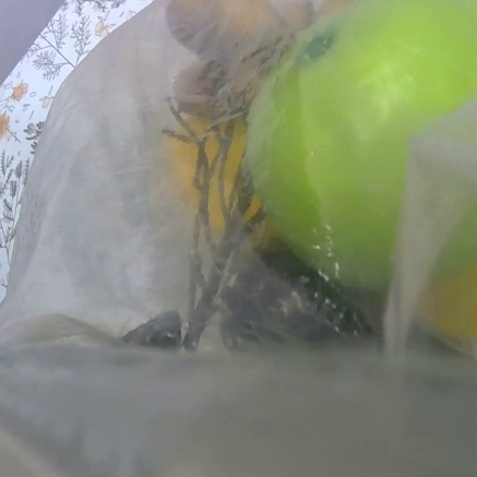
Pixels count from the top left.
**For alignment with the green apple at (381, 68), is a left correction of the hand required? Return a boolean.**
false

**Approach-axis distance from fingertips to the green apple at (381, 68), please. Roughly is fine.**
about 5 centimeters

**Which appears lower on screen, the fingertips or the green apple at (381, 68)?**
the fingertips

